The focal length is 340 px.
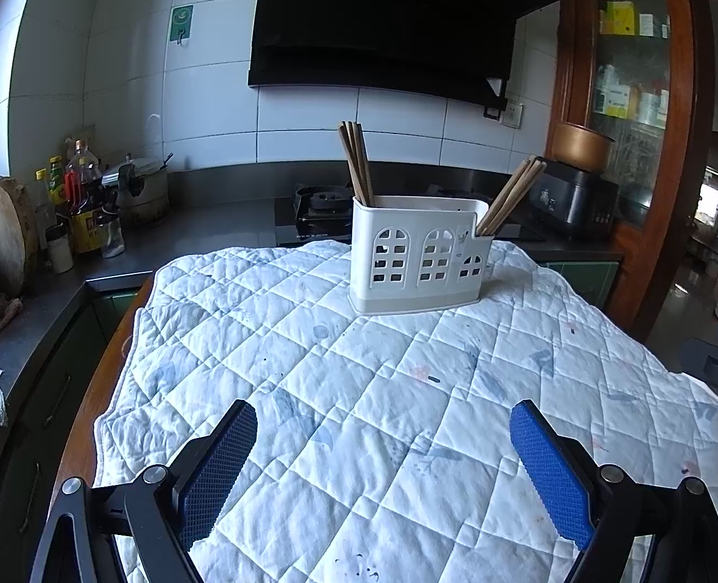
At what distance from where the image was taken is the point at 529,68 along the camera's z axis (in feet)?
3.393

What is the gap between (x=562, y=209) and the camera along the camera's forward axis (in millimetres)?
923

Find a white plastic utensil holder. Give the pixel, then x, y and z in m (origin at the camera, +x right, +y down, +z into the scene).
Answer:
[419,256], at (0.075, -0.044, 0.414)

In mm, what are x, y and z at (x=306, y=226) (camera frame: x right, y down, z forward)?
(-127, -158, 799)

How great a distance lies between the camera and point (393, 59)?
0.894 m

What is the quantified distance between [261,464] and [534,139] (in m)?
1.501

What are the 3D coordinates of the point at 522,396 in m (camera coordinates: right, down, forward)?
(0.172, 0.110, 0.313)

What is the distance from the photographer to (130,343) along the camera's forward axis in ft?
1.199

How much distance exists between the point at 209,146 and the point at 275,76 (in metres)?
0.311

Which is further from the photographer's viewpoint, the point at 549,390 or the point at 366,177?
the point at 366,177

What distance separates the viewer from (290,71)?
0.852 m

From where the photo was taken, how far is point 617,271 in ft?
3.098

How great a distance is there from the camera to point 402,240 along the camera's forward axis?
1.303ft

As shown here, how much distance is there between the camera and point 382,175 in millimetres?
1131

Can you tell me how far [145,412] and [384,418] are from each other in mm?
236

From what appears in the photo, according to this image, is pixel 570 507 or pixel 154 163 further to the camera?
pixel 154 163

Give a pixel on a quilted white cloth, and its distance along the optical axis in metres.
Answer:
(380, 422), 0.284 metres

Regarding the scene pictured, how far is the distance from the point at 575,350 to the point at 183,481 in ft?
1.520

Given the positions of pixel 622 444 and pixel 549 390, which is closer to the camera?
pixel 622 444
